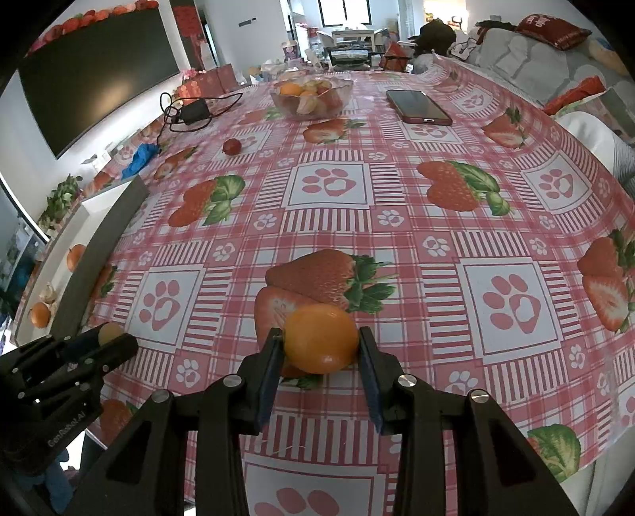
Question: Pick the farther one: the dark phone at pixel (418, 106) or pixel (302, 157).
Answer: the dark phone at pixel (418, 106)

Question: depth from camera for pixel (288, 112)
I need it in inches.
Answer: ~11.8 inches

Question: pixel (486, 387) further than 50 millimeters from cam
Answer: yes

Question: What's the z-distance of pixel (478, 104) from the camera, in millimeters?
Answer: ~280 millimeters

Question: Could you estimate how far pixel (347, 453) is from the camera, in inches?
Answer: ~3.7 inches

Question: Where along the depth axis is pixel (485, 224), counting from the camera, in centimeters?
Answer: ~16.0 centimeters

